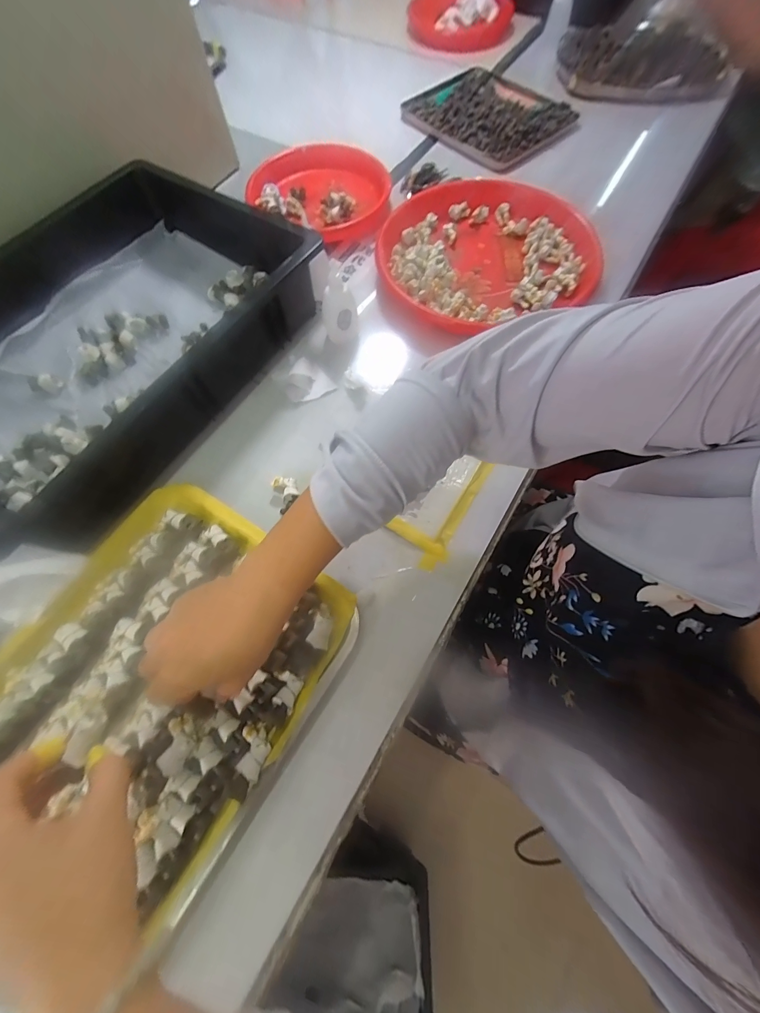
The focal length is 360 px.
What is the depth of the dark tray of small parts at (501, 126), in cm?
64.5
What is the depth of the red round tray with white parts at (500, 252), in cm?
50.1
